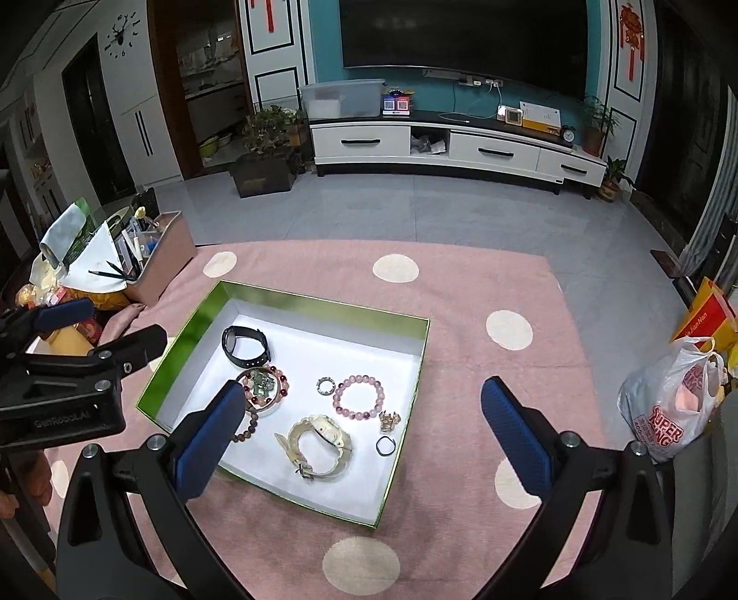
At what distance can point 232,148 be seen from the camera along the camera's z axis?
8.664ft

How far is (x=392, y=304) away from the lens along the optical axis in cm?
40.2

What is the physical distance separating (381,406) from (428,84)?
77.47 inches

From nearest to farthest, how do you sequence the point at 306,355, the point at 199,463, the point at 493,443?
the point at 199,463
the point at 493,443
the point at 306,355

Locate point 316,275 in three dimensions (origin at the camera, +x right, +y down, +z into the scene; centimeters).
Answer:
(-7.8, -4.0, 45.2)

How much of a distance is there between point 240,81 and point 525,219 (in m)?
3.680

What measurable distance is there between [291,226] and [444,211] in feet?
2.618

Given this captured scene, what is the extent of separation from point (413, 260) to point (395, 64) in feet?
5.457

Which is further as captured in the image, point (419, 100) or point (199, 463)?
point (419, 100)

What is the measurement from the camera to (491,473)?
23.6 centimetres

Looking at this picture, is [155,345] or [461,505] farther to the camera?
[461,505]

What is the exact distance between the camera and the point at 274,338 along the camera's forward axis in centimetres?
37.0

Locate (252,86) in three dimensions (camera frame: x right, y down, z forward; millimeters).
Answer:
(-811, -1540, 1500)

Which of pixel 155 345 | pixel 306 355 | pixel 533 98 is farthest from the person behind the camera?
pixel 533 98

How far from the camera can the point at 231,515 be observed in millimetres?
213

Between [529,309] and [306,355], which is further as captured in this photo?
[529,309]

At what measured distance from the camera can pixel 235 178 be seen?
5.116 feet

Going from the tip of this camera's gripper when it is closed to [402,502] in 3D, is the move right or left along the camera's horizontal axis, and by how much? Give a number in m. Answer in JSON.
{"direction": "right", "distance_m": 0.036}

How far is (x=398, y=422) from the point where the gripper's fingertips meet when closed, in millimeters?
185

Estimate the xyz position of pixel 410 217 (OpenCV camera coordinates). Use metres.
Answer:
(0.229, -0.411, 1.369)

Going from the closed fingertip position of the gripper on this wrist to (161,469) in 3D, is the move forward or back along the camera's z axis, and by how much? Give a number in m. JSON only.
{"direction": "back", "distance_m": 0.077}

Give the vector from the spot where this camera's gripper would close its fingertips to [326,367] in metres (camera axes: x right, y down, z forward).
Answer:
(-0.047, 0.046, 0.208)

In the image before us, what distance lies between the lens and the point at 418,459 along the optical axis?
0.843 feet

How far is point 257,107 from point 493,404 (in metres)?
2.272

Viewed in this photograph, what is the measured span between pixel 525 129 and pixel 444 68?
663 millimetres

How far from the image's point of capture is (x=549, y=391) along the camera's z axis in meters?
0.288

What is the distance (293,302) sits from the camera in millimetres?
331
